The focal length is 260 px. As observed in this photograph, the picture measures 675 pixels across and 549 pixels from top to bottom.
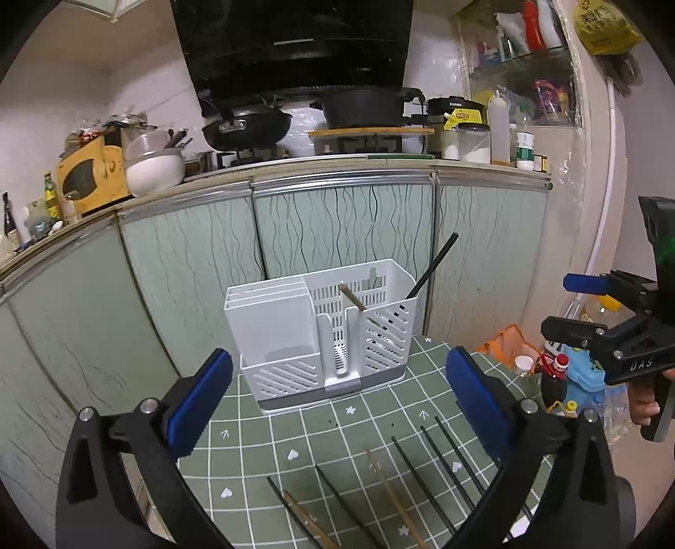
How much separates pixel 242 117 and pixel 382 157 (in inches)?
17.14

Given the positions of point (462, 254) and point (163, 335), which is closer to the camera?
point (462, 254)

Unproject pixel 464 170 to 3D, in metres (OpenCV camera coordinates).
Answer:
(0.325, -0.282, 0.565)

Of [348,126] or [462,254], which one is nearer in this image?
[462,254]

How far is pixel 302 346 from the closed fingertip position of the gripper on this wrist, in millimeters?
205

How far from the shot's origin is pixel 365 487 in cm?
24.0

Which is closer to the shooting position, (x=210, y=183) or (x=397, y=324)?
(x=397, y=324)

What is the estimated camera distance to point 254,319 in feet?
0.98

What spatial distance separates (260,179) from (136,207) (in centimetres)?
38.5

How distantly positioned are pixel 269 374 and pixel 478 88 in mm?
1369

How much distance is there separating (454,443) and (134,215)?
88.9 cm

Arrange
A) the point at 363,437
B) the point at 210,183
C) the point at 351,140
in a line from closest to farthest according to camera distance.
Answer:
the point at 363,437 → the point at 210,183 → the point at 351,140

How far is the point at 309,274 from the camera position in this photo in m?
0.35

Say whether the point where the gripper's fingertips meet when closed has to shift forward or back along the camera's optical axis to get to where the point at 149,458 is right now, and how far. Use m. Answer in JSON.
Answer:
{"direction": "back", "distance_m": 0.088}

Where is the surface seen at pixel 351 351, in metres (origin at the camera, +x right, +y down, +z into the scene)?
(0.019, 0.094, 0.339)

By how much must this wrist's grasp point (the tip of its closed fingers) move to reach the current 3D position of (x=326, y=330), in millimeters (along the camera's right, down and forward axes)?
(-14, 27, 185)

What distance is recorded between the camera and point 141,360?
2.064 feet

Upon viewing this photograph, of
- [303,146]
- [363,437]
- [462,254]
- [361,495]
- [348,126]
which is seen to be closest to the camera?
[361,495]

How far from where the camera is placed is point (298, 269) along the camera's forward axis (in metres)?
0.67

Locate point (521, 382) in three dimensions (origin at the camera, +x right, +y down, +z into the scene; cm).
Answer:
(31.3, 17.4, 33.6)

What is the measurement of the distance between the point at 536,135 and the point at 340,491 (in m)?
1.02

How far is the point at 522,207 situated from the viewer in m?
0.61

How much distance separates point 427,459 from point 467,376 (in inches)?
10.70

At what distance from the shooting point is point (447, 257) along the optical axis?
0.67m

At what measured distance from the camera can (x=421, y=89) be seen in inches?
36.22

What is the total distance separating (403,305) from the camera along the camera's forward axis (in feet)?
1.06

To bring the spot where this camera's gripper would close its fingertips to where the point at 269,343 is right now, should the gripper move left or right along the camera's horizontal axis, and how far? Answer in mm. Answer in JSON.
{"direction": "left", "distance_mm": 86}
